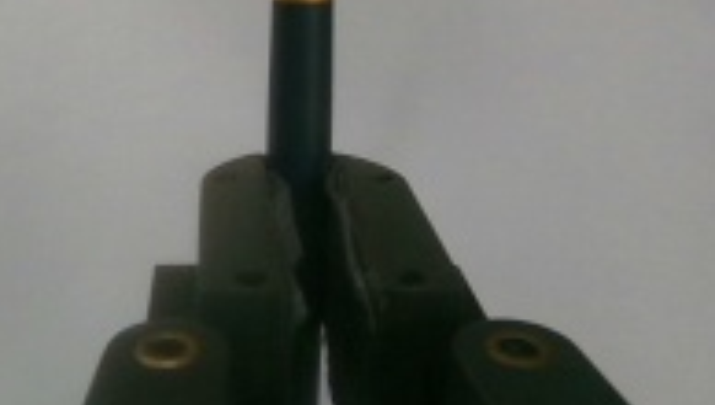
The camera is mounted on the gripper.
How far do you reckon point (68, 115) is from point (248, 307) in millimeters? Format: JSON
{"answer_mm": 160}
How far do you reckon point (178, 347) is from point (584, 270) in millimeters? Format: JSON
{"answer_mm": 188}
How far do you reckon point (116, 318) is from point (462, 200) in millimeters? Format: JSON
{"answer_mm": 103}
Give me the difference in range between point (650, 351) and point (116, 318), the first being farther. Report lengths in millimeters. Format: JSON
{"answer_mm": 43}
Where along the depth axis is point (178, 347), counting from the camera in millimeters? Format: JSON
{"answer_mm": 63}
Which is more close to camera, point (584, 270) or point (248, 307)? Format: JSON
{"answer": "point (248, 307)"}
Compute the depth of point (68, 115) in camera coordinates. Report lengths in millimeters. Format: JSON
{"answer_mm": 208}
Estimate depth: point (462, 200). Report lengths in millimeters. Format: JSON
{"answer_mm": 235}
